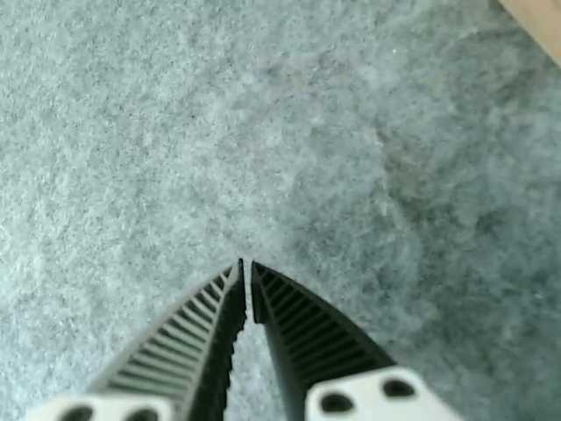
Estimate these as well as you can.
camera range to pixel 107,258	0.179 m
pixel 261,224 depth estimate	0.151 m
Euclidean distance pixel 107,258 to pixel 114,225	0.015 m
camera distance pixel 133,204 minus pixel 362,246	0.036 m
pixel 159,157 camera range	0.173 m
distance pixel 362,246 to pixel 518,186	0.052 m
